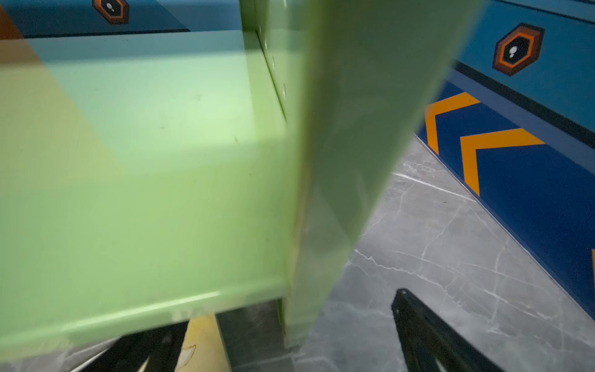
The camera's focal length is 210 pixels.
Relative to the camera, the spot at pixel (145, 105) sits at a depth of eleven centimetres.
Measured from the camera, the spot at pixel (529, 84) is twenty-two centimetres away.
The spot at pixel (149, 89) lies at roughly twelve centimetres from the camera.
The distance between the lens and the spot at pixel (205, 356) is thirteen centimetres.
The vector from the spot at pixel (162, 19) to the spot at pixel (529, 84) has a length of fifty centimetres.
